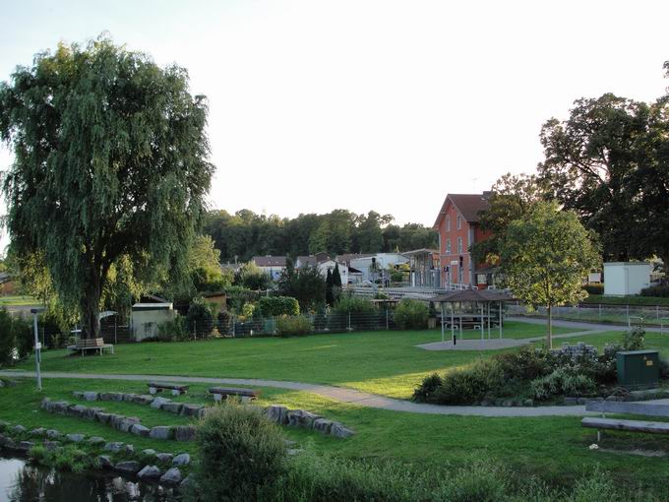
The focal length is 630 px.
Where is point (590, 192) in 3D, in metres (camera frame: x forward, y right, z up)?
(48.56, 19.91, 4.55)

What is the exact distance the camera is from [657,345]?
23.2 m

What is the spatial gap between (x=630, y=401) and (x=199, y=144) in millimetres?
21947

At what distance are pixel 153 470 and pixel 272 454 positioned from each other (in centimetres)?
489

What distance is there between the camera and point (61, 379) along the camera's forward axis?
22.3 meters

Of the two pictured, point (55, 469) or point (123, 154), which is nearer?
point (55, 469)

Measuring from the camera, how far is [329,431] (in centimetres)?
1269

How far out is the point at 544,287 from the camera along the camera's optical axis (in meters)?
22.6

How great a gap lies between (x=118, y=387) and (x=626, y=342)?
1488cm

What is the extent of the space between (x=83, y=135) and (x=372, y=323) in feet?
70.3

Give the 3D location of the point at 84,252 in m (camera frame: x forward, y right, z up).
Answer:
(27.34, -10.95, -0.06)

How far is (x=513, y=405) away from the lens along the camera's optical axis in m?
13.6

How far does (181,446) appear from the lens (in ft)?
44.9

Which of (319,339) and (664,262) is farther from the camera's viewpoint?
(664,262)

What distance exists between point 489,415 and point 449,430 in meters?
1.45

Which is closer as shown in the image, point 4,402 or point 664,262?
point 4,402

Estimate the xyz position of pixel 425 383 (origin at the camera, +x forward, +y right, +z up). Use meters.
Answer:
(15.20, 2.21, -3.22)

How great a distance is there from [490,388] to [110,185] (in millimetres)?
18447

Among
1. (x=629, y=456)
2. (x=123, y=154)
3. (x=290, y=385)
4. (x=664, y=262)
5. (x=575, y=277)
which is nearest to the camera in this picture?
(x=629, y=456)

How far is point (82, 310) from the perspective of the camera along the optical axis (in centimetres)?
2866

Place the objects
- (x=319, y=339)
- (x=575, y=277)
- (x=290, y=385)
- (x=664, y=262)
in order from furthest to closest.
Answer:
(x=664, y=262) > (x=319, y=339) > (x=575, y=277) > (x=290, y=385)

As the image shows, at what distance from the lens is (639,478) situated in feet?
27.5

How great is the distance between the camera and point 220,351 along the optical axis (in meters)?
29.8
